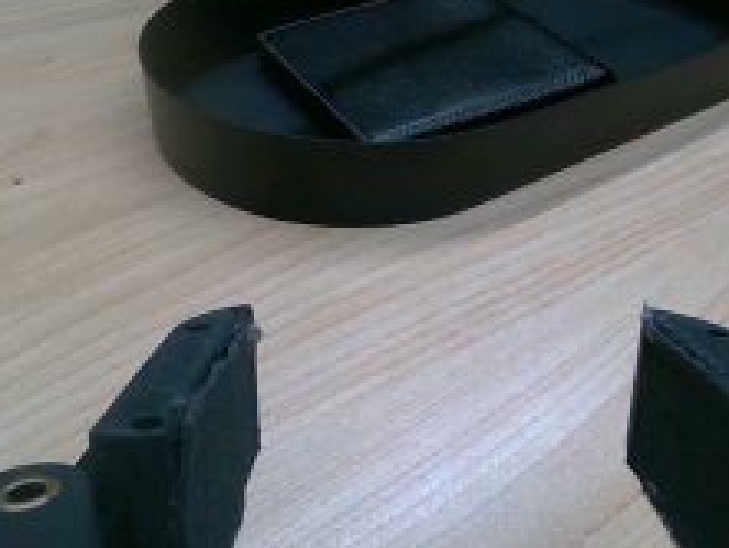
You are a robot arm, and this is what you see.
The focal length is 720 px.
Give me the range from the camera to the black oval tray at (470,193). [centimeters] The black oval tray at (470,193) appears at a camera distance of 23.8cm.
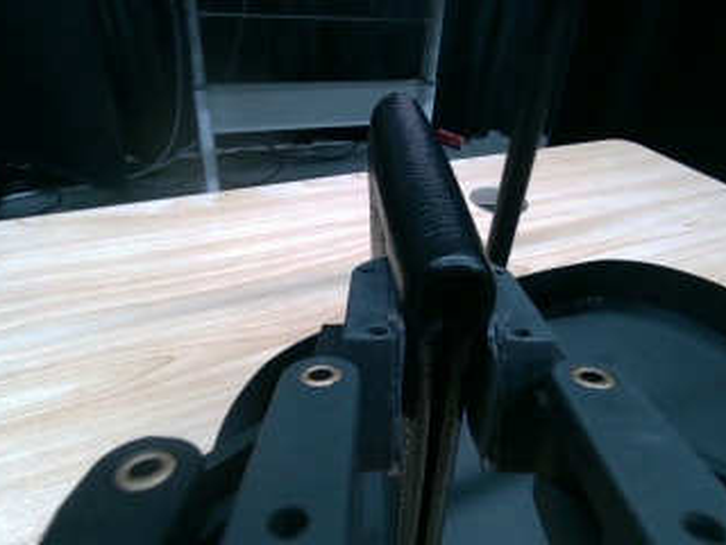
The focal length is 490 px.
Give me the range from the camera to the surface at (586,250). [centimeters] The surface at (586,250) appears at a camera distance of 35.9cm.
